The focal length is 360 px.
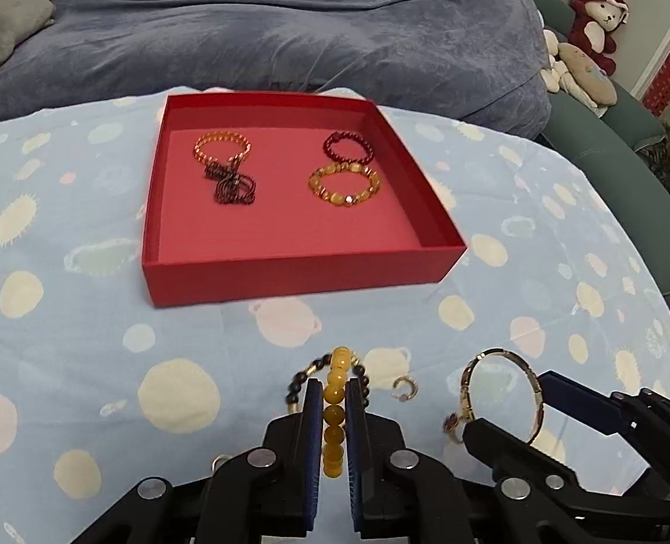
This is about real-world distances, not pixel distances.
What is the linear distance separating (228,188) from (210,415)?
202mm

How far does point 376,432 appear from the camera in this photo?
0.285ft

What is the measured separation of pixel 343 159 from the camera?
0.380 meters

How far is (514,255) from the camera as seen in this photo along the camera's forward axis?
14.52 inches

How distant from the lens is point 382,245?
32.3 cm

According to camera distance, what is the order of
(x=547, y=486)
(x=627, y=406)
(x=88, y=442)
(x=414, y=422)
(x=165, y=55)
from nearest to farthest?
(x=547, y=486), (x=627, y=406), (x=88, y=442), (x=414, y=422), (x=165, y=55)

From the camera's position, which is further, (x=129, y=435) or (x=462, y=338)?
(x=462, y=338)

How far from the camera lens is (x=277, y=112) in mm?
384

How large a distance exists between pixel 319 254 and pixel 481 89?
1.034 m

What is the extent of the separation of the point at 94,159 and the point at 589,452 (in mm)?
575

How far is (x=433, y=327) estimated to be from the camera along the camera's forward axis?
283 mm

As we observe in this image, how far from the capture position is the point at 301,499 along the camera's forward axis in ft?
0.212

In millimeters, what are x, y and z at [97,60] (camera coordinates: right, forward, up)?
(-558, 607, 515)

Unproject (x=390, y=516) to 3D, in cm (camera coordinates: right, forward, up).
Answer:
(1.1, 5.9, -4.9)

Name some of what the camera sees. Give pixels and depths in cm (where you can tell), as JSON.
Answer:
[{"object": "blue-covered sofa", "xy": [245, 21], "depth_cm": 76.6}, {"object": "yellow bead bracelet", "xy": [336, 412]}, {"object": "light blue spotted cloth", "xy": [40, 325], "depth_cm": 19.8}, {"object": "red box", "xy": [298, 272], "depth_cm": 24.5}]

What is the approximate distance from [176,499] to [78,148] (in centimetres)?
40.8

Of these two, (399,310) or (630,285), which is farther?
(630,285)

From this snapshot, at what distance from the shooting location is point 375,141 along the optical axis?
0.404m
